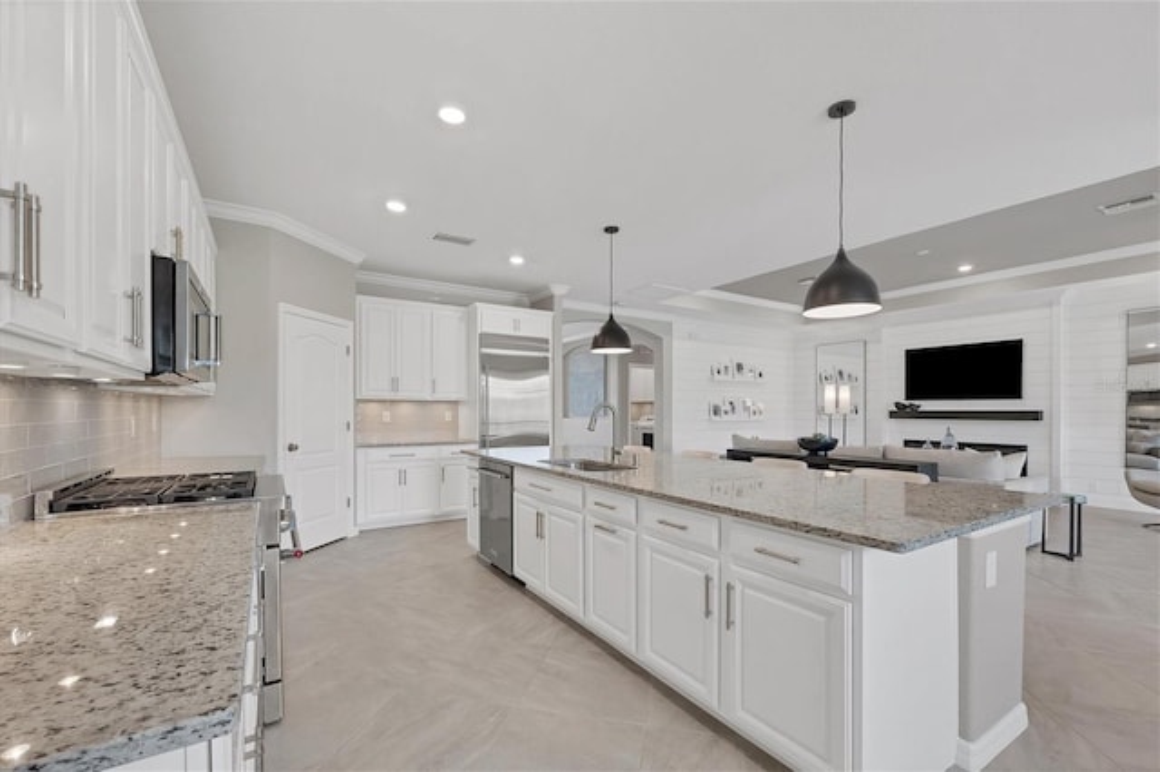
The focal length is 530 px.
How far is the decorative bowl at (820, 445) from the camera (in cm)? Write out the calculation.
Opposite edges: (797, 442), (838, 442)
True size ≈ 36.4 cm
Size in pixels = 838 - 797 = 41 px
Depth = focal length · true size / size in pixels = 530 · 36.4 / 41 = 470.5 cm
